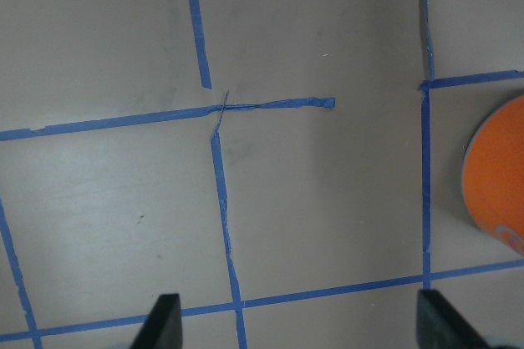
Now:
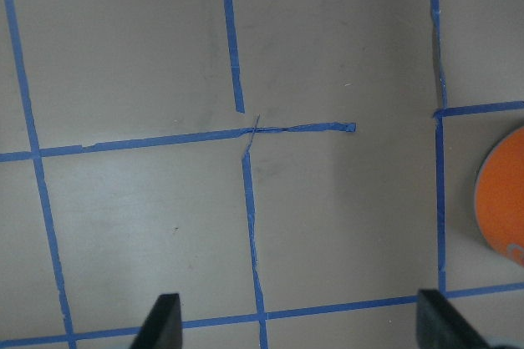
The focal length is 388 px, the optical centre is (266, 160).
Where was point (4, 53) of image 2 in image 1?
out of view
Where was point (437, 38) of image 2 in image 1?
[424, 1]
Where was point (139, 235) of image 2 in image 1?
[101, 225]
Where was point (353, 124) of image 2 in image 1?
[332, 99]
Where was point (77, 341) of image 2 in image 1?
[42, 338]
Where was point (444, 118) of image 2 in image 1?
[431, 90]
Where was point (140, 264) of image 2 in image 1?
[105, 255]
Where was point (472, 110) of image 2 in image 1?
[461, 81]
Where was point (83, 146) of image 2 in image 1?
[32, 130]
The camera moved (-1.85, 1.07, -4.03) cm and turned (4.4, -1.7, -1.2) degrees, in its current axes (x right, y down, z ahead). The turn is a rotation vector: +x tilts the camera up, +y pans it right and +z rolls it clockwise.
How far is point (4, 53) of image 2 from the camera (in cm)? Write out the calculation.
Match in image 1: out of view, so can't triangulate
Depth by eye ≈ 43.7 cm
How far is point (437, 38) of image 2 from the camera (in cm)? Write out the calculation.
Match in image 1: (424, 1)
Lens distortion: small
Corrected for the turn = (424, 1) rotated by (-4.4, 1.7, 1.2) degrees = (436, 36)
Parallax in y = 36 - 38 = -2 px, too small to triangulate
Depth by eye ≈ 45.4 cm
